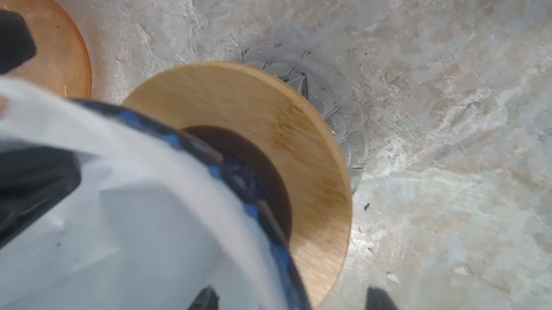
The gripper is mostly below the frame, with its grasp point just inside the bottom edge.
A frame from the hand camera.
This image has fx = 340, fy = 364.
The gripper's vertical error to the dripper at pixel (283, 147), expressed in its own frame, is 1 inch up.
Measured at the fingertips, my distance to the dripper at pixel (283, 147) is 2 inches.
